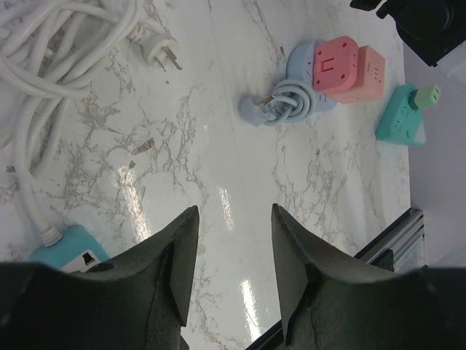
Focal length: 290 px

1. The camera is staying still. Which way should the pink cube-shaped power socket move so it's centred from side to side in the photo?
Left
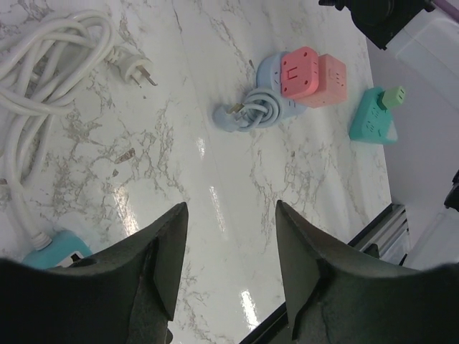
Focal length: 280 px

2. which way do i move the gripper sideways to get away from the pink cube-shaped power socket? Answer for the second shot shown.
Left
